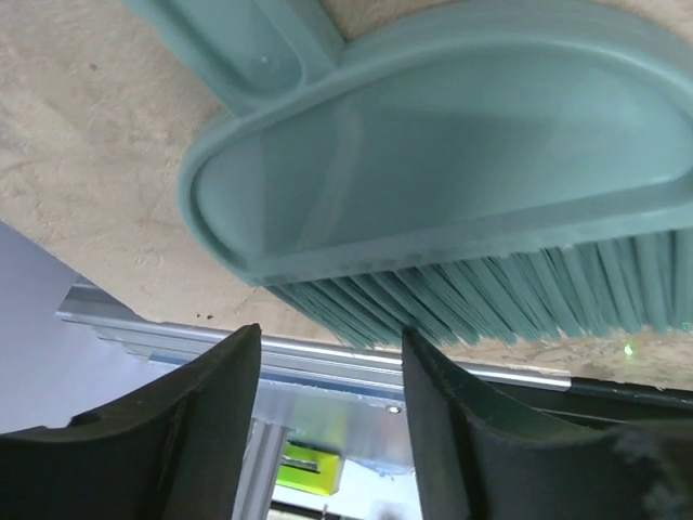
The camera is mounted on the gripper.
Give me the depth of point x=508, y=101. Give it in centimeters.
approx. 6.8 cm

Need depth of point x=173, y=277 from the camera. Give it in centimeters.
approx. 17.1 cm

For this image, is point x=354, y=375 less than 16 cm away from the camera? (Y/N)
N

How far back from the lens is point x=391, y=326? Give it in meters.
approx. 0.152 m

